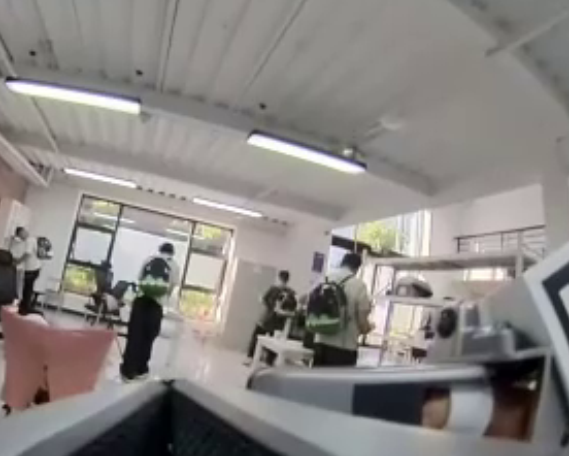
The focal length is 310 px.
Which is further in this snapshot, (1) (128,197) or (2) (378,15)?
(1) (128,197)

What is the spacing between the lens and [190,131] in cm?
339.1

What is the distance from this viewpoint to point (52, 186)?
396.3 cm

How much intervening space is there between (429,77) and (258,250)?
3.551 m

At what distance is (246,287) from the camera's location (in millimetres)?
4823

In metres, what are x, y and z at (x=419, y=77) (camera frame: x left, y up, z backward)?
(-1.054, 1.083, -2.308)

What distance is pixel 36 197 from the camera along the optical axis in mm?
3831

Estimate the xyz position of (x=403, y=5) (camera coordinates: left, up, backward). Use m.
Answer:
(-0.784, 1.268, -1.709)

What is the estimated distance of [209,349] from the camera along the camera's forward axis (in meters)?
4.713

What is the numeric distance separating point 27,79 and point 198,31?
1470mm

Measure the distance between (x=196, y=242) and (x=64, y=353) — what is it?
3531 millimetres

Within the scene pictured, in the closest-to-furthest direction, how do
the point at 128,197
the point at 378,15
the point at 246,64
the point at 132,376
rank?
the point at 378,15, the point at 246,64, the point at 132,376, the point at 128,197

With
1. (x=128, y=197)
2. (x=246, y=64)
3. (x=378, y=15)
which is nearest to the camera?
(x=378, y=15)

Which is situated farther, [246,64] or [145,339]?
[145,339]

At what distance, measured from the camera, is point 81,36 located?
1853mm

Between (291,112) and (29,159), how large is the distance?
4284mm

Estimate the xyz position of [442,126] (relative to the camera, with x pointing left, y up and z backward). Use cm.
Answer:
(-146.6, 88.7, -288.5)

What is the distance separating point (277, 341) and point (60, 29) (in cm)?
360.3

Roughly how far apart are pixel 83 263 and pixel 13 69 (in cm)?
304.6

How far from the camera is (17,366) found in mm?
1107

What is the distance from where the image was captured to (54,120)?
10.248ft

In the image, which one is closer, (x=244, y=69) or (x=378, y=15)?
(x=378, y=15)

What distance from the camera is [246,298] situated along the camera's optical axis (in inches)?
189.43
